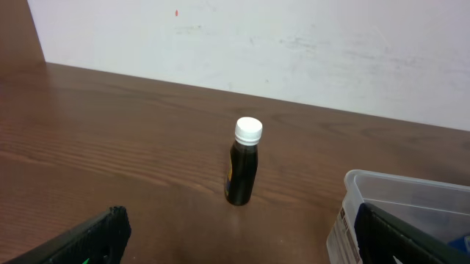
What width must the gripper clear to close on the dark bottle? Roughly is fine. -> 3cm or so.
